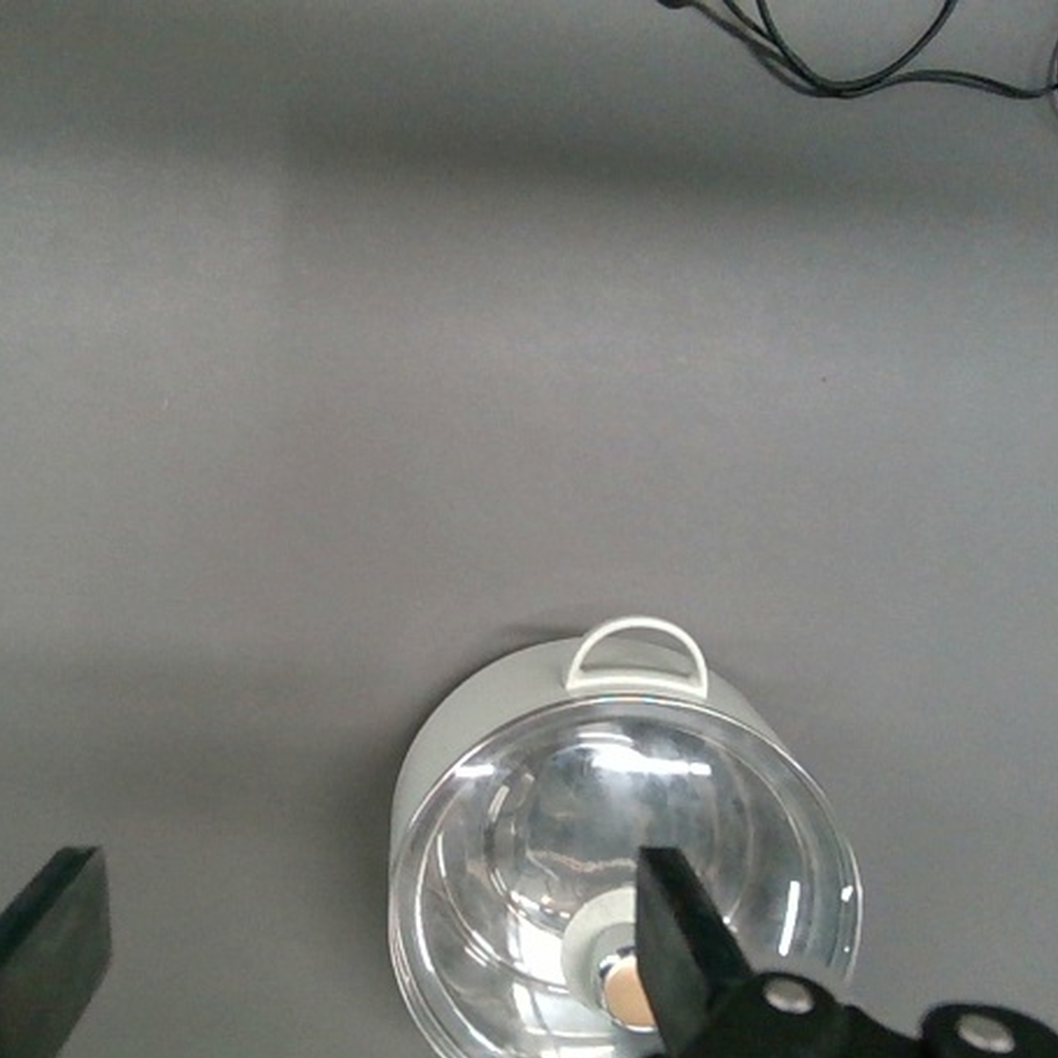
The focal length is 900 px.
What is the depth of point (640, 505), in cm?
55.9
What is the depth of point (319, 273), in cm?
54.3
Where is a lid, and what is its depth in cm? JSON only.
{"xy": [512, 873], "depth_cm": 57.0}
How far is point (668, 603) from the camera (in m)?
0.567
